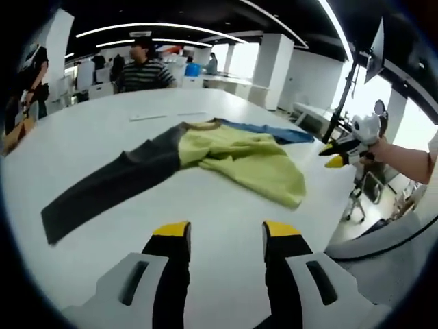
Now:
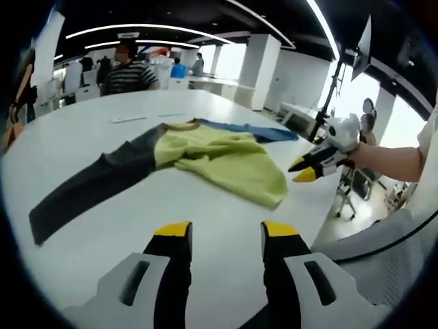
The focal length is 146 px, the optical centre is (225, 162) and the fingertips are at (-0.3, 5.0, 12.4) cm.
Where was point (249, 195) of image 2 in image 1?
[272, 196]
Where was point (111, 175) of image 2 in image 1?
[134, 173]
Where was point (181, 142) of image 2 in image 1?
[204, 141]
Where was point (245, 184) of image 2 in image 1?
[268, 184]
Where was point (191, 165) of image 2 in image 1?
[216, 165]
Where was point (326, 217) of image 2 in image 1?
[340, 218]
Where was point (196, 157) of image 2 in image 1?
[220, 157]
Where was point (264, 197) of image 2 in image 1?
[286, 198]
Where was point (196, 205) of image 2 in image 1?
[222, 204]
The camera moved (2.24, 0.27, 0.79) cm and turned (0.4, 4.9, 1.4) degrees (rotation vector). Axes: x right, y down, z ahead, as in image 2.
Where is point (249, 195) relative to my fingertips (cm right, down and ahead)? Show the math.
Match in image 1: (272, 196)
Lens distortion: too large to triangulate
Estimated depth ≈ 24.7 cm
Right of the camera ≈ 4.3 cm
Down from the camera ≈ 5.8 cm
From the fingertips = (right, down, depth) − fingertips = (4.3, 5.8, 24.7) − (-0.3, 5.0, 12.4) = (4.6, 0.8, 12.3) cm
Between the fingers? no
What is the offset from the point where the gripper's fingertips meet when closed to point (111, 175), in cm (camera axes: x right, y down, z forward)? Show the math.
Match in image 1: (134, 173)
Lens distortion: too large to triangulate
Estimated depth ≈ 18.8 cm
Right of the camera ≈ -19.1 cm
Down from the camera ≈ 2.2 cm
From the fingertips = (right, down, depth) − fingertips = (-19.1, 2.2, 18.8) − (-0.3, 5.0, 12.4) = (-18.8, -2.8, 6.4) cm
Between the fingers? no
